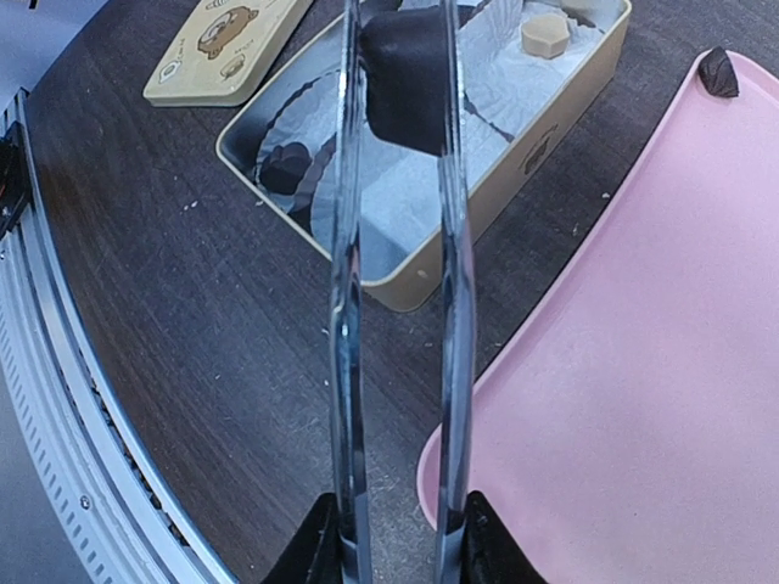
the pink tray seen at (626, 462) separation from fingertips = 11.2 cm
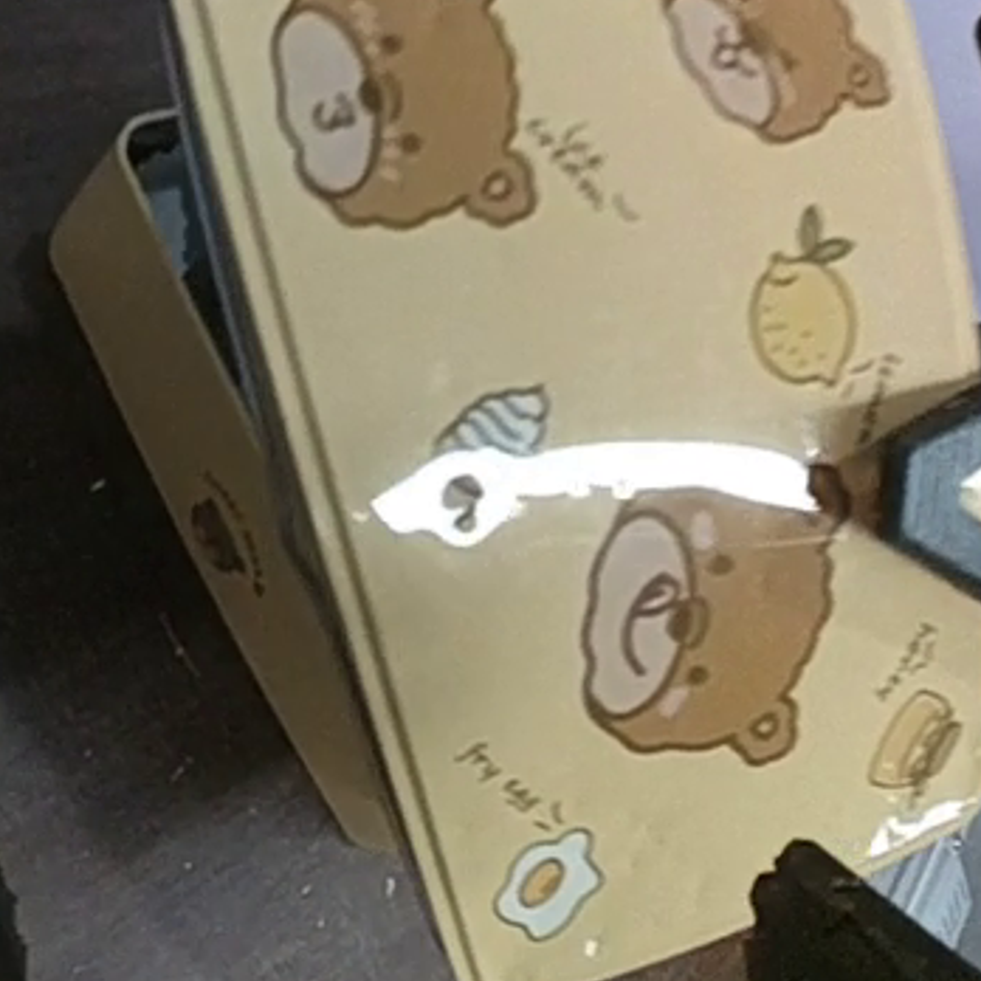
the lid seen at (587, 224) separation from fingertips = 9.2 cm
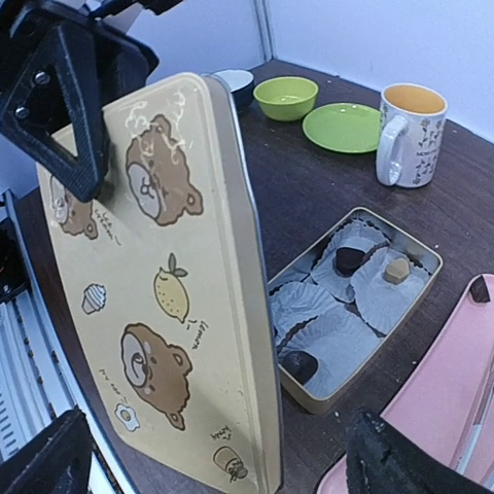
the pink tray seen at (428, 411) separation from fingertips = 26.4 cm
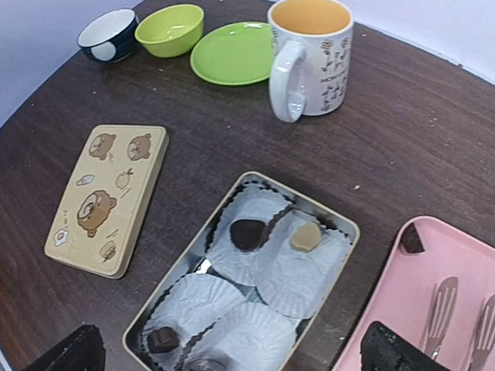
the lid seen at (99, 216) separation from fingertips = 27.2 cm
